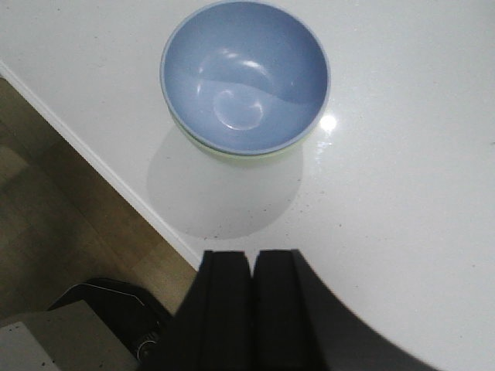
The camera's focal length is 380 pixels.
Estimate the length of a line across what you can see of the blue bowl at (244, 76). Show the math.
Physical size ≈ 13.7 cm
Opposite edges: (160, 78), (329, 78)
Apparent size = 329 - 160 = 169 px
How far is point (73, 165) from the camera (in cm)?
124.9
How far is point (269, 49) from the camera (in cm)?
34.9
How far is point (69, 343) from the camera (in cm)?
71.3
